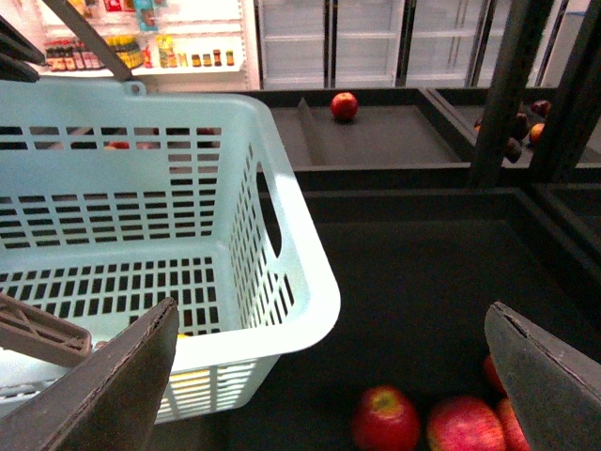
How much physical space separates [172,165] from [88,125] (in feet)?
0.282

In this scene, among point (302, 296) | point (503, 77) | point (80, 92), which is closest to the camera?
point (302, 296)

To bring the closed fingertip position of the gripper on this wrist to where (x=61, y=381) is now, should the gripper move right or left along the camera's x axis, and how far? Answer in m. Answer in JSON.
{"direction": "left", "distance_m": 0.052}

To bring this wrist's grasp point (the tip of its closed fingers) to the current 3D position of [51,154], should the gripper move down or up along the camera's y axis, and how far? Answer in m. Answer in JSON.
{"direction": "up", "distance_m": 0.096}

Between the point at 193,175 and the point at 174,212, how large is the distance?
0.060 metres

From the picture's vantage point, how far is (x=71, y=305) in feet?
1.298

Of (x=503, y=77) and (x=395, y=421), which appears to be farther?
(x=503, y=77)

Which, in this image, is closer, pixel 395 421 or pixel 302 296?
pixel 302 296

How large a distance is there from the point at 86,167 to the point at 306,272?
288 mm

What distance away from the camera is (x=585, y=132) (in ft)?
2.544

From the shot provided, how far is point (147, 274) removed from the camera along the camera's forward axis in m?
0.439

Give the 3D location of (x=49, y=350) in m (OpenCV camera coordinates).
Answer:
(-0.104, 0.050, 0.154)

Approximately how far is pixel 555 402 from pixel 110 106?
1.288 feet

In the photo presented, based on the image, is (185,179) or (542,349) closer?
(542,349)

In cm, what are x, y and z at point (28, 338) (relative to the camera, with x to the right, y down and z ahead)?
(-10.9, 4.3, 14.8)

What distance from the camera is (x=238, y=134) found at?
0.394m

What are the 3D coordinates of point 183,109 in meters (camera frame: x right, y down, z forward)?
(-0.117, -0.121, 0.372)

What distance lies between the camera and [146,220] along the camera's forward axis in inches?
17.28

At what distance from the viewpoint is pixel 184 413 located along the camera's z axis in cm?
31.4

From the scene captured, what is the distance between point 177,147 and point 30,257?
0.708 ft

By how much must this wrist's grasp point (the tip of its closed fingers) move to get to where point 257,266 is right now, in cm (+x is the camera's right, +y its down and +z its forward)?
(-4.6, 0.9, 22.7)

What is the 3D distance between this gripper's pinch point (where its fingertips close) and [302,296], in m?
0.122

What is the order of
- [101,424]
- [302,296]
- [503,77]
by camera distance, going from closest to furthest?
[101,424]
[302,296]
[503,77]

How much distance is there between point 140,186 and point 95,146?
5.9cm

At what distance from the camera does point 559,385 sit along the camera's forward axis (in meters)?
0.074

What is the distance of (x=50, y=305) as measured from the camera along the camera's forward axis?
0.395 meters

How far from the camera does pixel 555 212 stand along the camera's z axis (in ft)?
2.430
